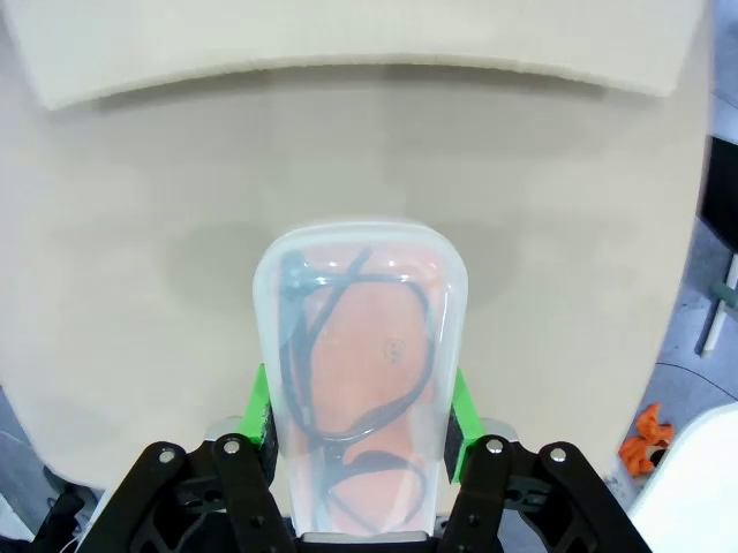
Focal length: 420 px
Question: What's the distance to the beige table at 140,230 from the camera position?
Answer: 23.5 cm.

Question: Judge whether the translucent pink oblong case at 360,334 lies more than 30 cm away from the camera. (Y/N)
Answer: N.

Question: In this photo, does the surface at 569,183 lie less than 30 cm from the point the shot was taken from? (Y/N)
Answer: Y.

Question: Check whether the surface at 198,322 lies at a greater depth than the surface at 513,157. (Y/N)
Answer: Y.

